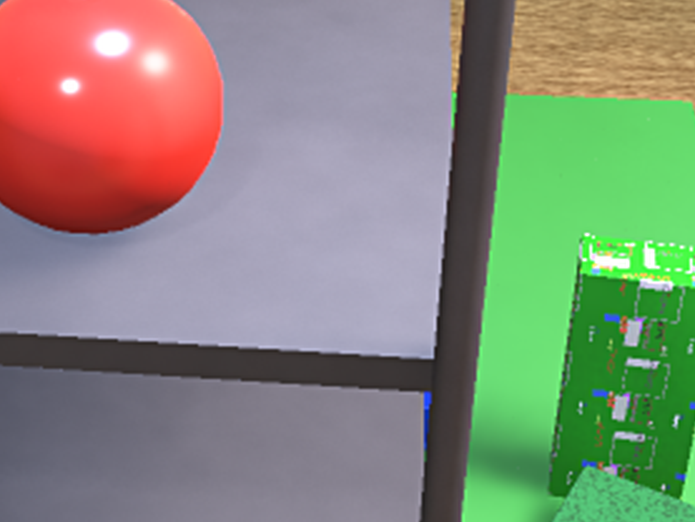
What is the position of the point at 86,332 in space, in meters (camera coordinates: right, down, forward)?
(-0.077, 0.021, 0.486)

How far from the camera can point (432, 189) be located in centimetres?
55.4

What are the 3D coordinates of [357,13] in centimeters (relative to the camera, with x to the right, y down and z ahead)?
(0.4, -9.8, 65.4)

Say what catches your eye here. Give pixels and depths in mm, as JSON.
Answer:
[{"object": "box", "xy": [636, 362], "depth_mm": 1059}]

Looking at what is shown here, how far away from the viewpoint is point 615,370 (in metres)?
1.065

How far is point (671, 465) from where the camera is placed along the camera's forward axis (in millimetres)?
1104

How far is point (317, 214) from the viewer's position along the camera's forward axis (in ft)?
1.771

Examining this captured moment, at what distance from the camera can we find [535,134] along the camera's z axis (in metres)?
1.512

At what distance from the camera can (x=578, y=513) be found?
1067 millimetres

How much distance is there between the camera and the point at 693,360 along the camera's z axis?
1050mm

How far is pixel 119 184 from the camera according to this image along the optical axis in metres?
0.488
